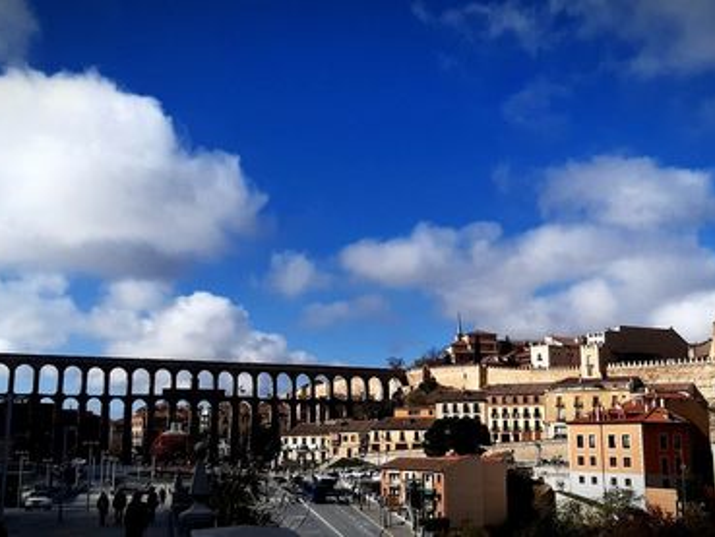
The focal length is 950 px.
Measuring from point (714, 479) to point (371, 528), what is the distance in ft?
110

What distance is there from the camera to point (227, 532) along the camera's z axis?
805 centimetres

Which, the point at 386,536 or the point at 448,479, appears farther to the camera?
the point at 448,479

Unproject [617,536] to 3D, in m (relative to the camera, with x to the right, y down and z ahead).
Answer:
(15.99, 16.47, 58.57)

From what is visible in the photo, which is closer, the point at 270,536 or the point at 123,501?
the point at 270,536

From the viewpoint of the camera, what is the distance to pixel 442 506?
70872 mm

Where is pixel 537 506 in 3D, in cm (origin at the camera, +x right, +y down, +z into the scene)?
(1416, 1874, 7463)

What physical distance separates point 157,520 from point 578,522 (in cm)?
4155

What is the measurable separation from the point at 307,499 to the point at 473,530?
47.6 ft

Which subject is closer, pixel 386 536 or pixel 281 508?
pixel 281 508

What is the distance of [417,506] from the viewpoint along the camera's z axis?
212ft

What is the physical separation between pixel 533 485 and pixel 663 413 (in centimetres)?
1220

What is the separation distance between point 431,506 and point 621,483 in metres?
15.2

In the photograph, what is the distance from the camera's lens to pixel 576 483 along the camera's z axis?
259 ft

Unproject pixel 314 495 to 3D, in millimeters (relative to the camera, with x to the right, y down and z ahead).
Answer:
(-3305, 17553, 73203)

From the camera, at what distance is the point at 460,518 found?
233 ft

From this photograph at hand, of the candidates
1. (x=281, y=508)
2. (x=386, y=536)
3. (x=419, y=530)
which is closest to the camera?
(x=281, y=508)

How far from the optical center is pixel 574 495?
251 ft

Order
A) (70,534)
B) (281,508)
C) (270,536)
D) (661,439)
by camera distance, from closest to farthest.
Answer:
(270,536) < (70,534) < (281,508) < (661,439)

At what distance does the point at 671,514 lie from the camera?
67775 millimetres

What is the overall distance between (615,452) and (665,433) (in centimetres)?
430

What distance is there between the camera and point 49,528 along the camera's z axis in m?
28.1

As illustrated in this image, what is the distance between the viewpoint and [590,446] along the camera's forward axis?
259 feet
